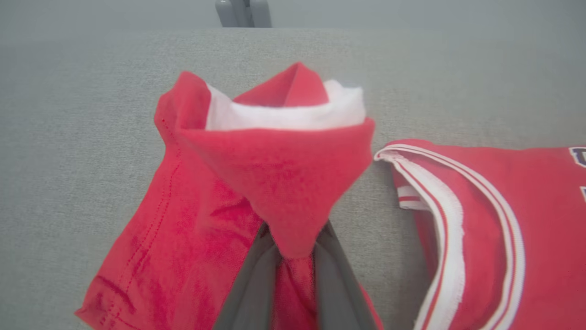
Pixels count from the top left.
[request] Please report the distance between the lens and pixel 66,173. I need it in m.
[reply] 0.189 m
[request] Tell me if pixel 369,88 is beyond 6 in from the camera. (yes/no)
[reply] yes
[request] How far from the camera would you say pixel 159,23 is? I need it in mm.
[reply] 514 mm
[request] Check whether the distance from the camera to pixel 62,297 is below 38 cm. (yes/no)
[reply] yes
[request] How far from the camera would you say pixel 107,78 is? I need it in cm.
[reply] 23.7 cm
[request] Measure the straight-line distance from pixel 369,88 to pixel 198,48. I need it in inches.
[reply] 7.5 in
